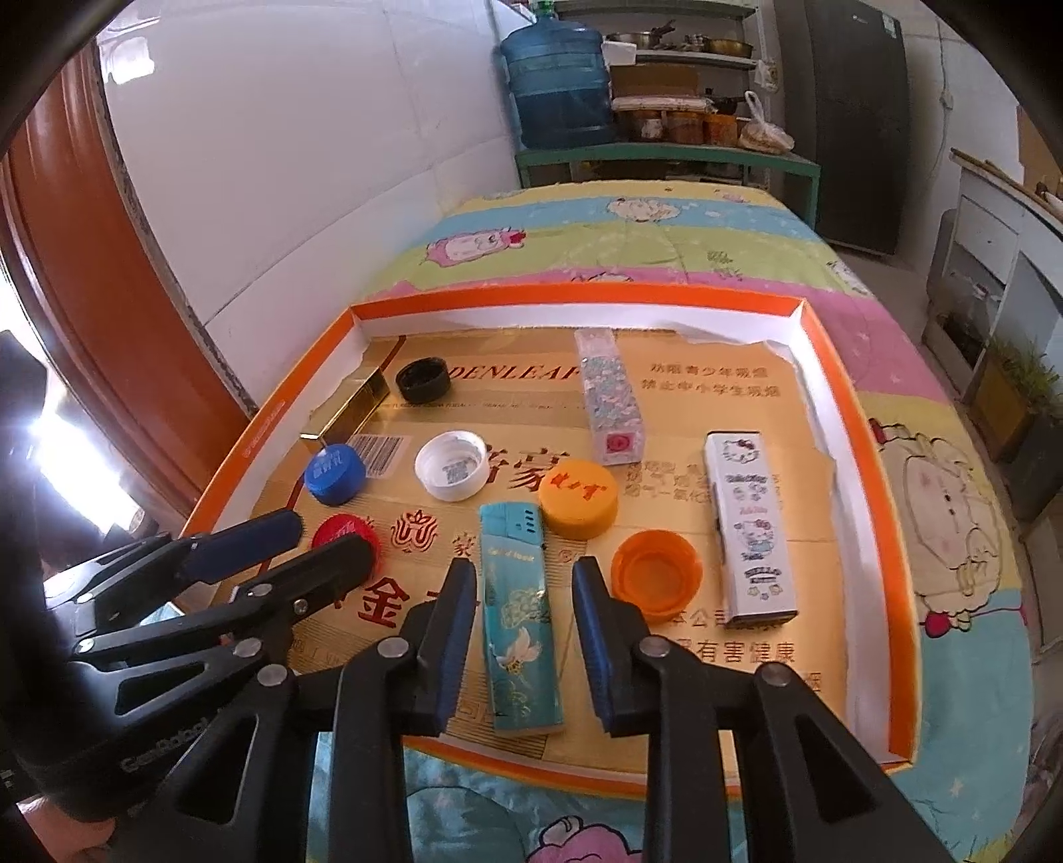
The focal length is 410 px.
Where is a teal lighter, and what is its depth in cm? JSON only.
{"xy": [518, 630], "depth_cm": 12.1}
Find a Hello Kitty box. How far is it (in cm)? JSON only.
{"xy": [758, 579], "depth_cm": 11.5}
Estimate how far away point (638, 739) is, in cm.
10.2
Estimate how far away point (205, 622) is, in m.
0.07
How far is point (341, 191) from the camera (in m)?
0.33
